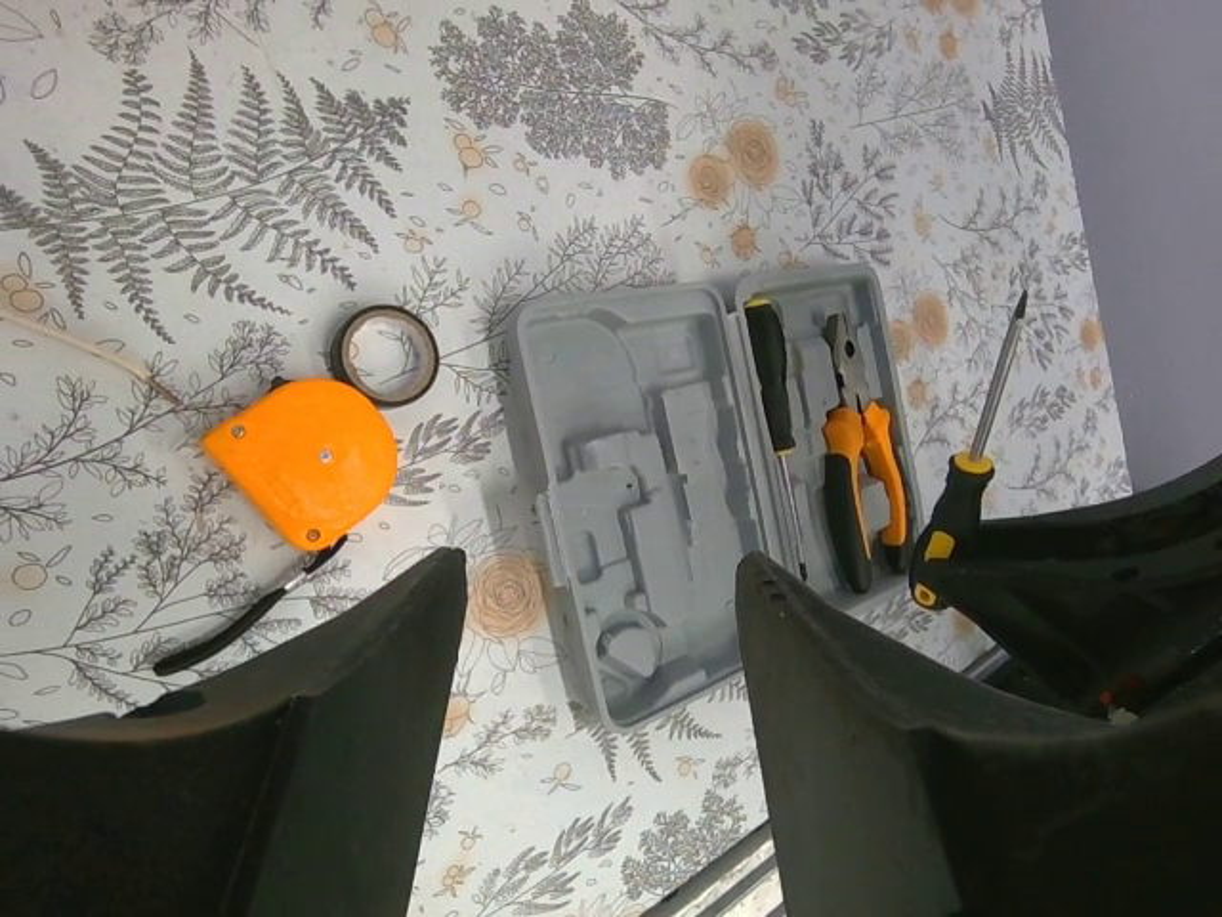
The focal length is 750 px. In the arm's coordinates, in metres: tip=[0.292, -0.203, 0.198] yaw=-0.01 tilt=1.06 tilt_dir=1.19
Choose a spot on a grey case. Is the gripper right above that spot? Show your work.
Grey case: at (638, 434)
Where the gripper would land: (357, 541)
Gap right in the picture: about 0.127 m
Gap up in the picture: about 0.051 m
Picture right, in the arm's axes = (cos(yaw), sin(yaw)) = (cos(-0.01), sin(-0.01)) = (1.000, -0.010)
Picture up, in the arm's axes = (-sin(yaw), cos(yaw)) = (0.010, 1.000)
Move = gap right * picture right + gap up * picture up = 0.127 * (1.000, -0.010) + 0.051 * (0.010, 1.000) = (0.128, 0.050) m
Target = tip + move = (0.292, -0.203) + (0.128, 0.050) = (0.420, -0.153) m
Distance to move = sqrt(0.128^2 + 0.050^2) = 0.137 m
Lined up (within 0.02 m)? 0.137 >= 0.02, so no
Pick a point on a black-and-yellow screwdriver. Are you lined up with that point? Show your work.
Black-and-yellow screwdriver: at (951, 526)
Where the gripper would land: (357, 541)
Gap right in the picture: about 0.216 m
Gap up in the picture: about 0.007 m
Picture right, in the arm's axes = (cos(yaw), sin(yaw)) = (cos(-0.01), sin(-0.01)) = (1.000, -0.010)
Picture up, in the arm's axes = (-sin(yaw), cos(yaw)) = (0.010, 1.000)
Move = gap right * picture right + gap up * picture up = 0.216 * (1.000, -0.010) + 0.007 * (0.010, 1.000) = (0.216, 0.005) m
Target = tip + move = (0.292, -0.203) + (0.216, 0.005) = (0.508, -0.198) m
Distance to move = sqrt(0.216^2 + 0.005^2) = 0.216 m
Lined up (within 0.02 m)? 0.216 >= 0.02, so no
